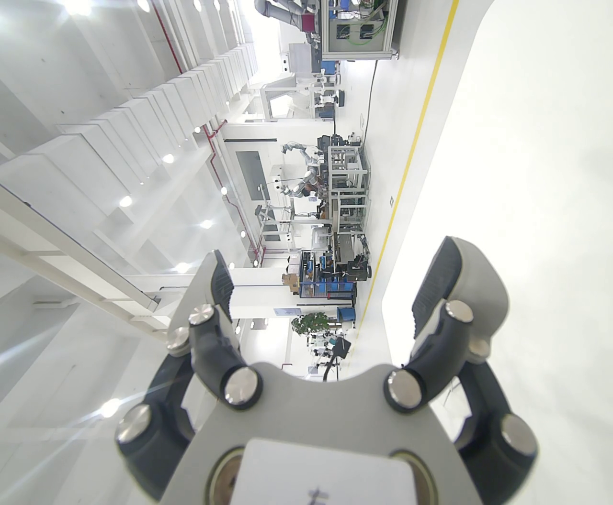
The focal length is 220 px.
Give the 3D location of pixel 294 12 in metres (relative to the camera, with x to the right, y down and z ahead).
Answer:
(-0.356, -2.585, 2.469)

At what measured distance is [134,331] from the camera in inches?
178.87

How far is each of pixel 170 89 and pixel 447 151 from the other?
4.799 m

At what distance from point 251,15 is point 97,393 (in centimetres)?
914.5

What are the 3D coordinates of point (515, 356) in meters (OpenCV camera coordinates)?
(0.260, 0.165, 0.291)

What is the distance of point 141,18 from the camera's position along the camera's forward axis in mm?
3854

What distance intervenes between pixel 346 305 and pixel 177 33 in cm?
721.4

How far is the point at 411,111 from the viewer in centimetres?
221.5

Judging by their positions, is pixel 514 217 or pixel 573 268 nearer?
pixel 573 268

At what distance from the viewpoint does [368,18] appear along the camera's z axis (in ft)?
7.655

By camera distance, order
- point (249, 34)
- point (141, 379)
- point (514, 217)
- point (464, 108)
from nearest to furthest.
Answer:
point (514, 217) → point (464, 108) → point (141, 379) → point (249, 34)

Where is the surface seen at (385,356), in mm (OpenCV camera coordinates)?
(908, 1814, 3205)

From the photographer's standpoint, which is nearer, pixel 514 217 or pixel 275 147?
pixel 514 217

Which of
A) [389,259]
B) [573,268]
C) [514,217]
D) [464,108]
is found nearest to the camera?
[573,268]

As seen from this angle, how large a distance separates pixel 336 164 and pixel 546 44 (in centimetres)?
416.5

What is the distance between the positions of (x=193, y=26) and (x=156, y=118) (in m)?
3.111

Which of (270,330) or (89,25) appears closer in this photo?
(89,25)

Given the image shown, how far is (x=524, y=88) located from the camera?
0.275m

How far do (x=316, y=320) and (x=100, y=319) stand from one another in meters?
4.449

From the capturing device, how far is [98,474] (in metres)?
3.600

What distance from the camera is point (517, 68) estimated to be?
11.16 inches

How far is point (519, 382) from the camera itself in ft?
0.934

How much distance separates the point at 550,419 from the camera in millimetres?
244
